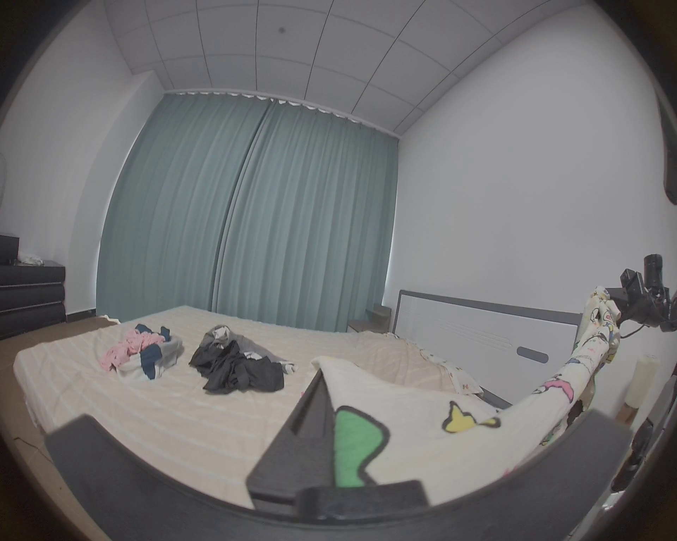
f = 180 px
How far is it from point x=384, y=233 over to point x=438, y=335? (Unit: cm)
The distance is about 128 centimetres.

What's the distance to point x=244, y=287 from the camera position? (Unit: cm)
Point x=244, y=287 sits about 159 centimetres away.

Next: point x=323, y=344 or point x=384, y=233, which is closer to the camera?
Point x=323, y=344 is nearer the lens.

